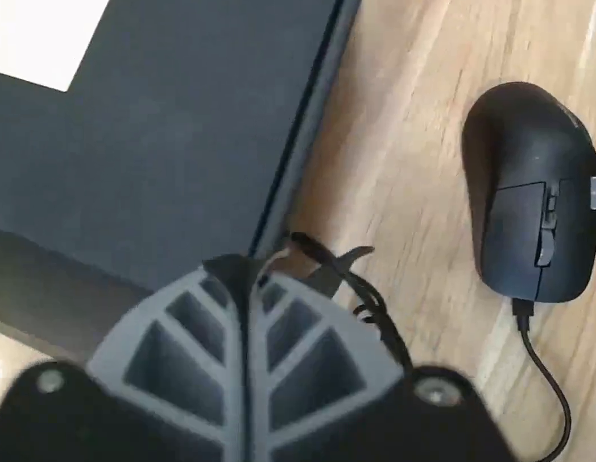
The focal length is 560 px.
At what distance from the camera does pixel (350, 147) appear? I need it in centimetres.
32.5 centimetres, roughly.
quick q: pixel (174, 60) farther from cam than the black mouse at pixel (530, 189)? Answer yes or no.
No
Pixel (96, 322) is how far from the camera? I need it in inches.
Its depth is about 7.9 inches.
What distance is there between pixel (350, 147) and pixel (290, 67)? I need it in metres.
Estimated: 0.160 metres.
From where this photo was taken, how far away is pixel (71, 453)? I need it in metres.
Roughly 0.068 metres.
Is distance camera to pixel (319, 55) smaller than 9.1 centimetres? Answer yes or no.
No
